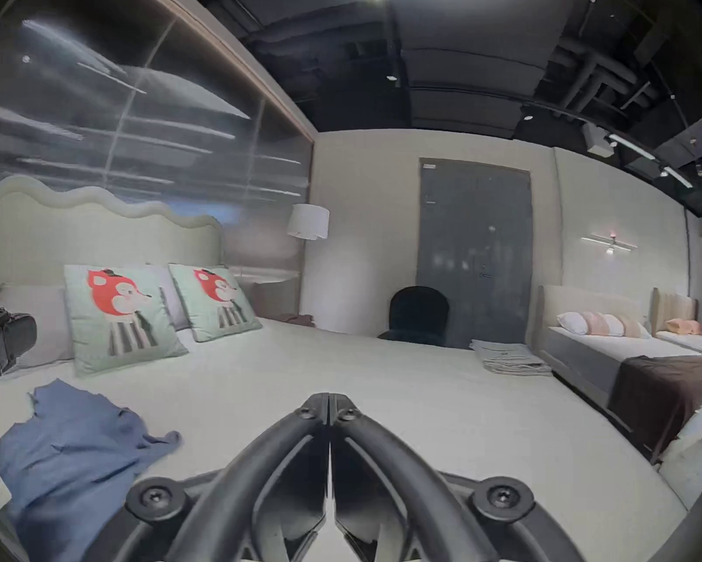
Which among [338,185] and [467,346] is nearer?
[467,346]

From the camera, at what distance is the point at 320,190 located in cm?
298.5

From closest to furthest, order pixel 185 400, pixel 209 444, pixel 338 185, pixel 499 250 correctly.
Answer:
pixel 209 444, pixel 185 400, pixel 499 250, pixel 338 185

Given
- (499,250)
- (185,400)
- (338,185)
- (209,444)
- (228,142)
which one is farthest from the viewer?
(338,185)

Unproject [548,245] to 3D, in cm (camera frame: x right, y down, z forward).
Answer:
(236.0, -43.8, 234.4)

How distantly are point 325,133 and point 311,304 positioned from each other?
229.8cm

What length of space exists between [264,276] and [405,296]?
4.266 ft

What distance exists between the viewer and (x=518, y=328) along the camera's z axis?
2.46m

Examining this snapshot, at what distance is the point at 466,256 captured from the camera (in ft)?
8.56

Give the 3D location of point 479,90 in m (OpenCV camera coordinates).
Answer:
(1.298, -1.874, 1.772)

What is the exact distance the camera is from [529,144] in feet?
7.73

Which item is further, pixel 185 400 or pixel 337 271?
pixel 337 271

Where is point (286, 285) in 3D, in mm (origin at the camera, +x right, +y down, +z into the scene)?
(-705, 44, 2665)

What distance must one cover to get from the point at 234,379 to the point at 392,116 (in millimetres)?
3337

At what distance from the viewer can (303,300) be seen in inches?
117.73

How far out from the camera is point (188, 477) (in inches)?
9.68

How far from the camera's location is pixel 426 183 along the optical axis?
2699mm

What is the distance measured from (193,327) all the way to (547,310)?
3.09 meters

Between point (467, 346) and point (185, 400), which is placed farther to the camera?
point (467, 346)

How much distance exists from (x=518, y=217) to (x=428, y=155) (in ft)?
4.23

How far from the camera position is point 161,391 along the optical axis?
0.46 metres

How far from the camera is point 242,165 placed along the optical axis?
5.847 feet

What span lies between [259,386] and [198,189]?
55.33 inches
